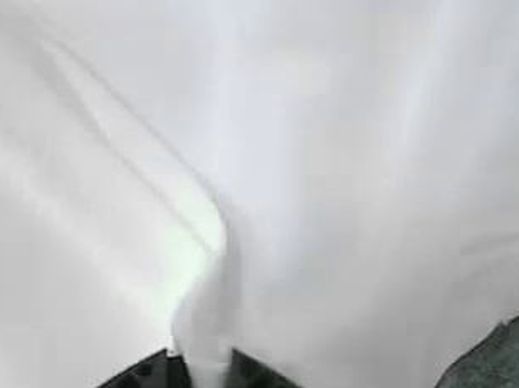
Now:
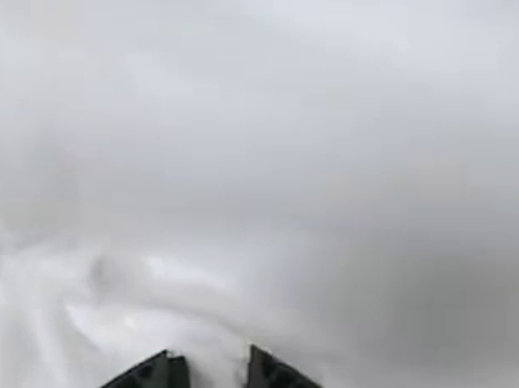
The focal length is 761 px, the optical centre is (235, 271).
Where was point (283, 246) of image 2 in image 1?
[92, 110]
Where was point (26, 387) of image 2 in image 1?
out of view
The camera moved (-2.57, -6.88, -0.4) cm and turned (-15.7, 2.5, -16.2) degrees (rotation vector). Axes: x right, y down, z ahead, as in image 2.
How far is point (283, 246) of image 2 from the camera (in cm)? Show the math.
Same point in image 1: (92, 110)
Lens distortion: small
Without the rotation = (92, 110) rotated by (15.7, -2.5, 16.2) degrees = (128, -172)
Shift in y = -172 - 246 = -418 px
Pixels from centre = -172 - 271 = -443 px
Depth = (focal length × move down - pixels from centre × move ahead) / shift = (761 × (-6.88) - (-443) × (-0.4)) / (-418) = (-5235.68 - 177.2) / (-418) = -5412.88 / (-418) = 12.9 cm
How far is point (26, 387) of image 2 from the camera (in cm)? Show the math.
Same point in image 1: out of view, so can't triangulate
Depth ≈ 15.2 cm
